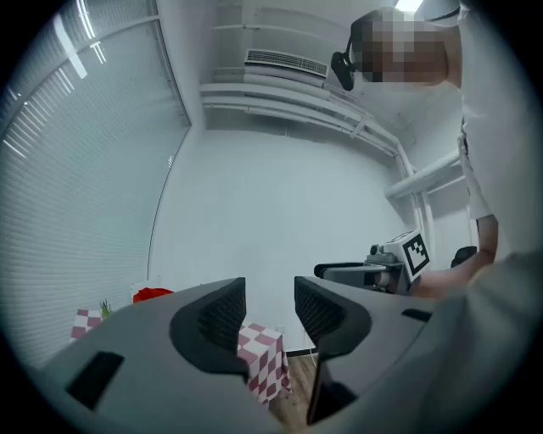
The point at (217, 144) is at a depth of 1.36m.
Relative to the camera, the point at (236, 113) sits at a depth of 1.58m.
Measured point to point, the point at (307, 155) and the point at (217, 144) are 1.13m apart.
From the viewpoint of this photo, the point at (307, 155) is 1.52m away.
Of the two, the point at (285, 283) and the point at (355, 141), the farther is the point at (355, 141).
